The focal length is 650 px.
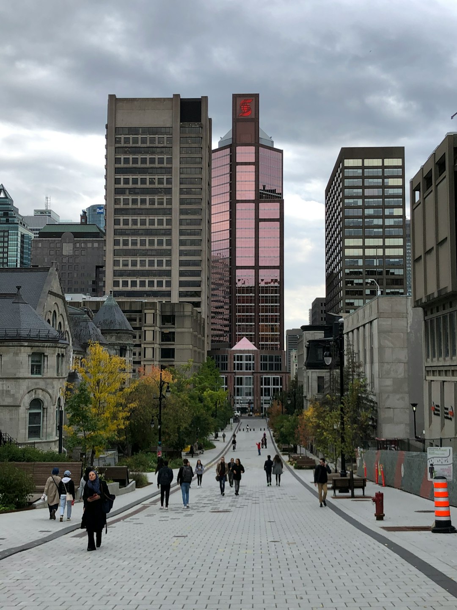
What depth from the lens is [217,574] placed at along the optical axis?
38.3 feet

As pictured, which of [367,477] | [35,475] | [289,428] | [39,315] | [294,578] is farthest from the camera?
[289,428]

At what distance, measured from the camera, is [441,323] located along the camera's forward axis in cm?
3628

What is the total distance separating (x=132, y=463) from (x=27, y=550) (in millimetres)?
25320

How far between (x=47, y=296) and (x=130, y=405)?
11688mm

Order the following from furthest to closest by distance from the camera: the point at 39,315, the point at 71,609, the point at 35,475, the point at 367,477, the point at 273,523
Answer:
the point at 39,315, the point at 367,477, the point at 35,475, the point at 273,523, the point at 71,609

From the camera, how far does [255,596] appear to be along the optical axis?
32.9 ft

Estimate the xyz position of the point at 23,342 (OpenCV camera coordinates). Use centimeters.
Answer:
(-1374, 251, 4334)

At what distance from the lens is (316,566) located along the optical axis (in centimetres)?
1231

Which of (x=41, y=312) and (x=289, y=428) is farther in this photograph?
(x=289, y=428)

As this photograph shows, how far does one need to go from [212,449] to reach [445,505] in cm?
6452

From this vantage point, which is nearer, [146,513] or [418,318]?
[146,513]

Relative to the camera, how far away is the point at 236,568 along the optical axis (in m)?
12.3

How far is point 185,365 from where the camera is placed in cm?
7825

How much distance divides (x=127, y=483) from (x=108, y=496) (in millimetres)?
15598

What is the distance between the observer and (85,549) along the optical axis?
14.3 metres

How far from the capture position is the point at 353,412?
45219 millimetres

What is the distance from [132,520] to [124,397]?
109 feet

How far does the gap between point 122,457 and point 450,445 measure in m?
32.2

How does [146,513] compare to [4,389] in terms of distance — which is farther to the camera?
[4,389]

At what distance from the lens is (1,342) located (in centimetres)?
4297

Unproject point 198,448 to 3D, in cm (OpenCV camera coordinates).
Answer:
(-340, 1613, 7275)

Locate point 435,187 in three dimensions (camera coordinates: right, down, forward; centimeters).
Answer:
(1116, -635, 3491)
